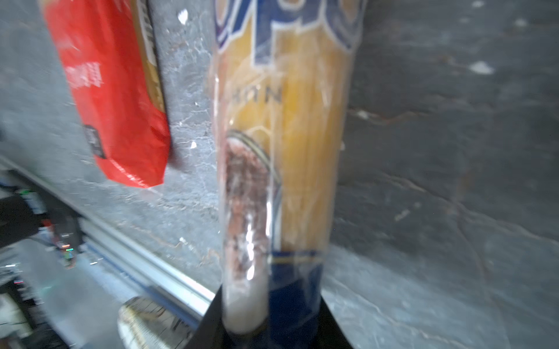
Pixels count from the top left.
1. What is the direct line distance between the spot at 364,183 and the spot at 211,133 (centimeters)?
9.7
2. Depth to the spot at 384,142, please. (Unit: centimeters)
9.0
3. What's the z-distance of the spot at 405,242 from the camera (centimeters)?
9.9
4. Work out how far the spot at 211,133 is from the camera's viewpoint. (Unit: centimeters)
13.2
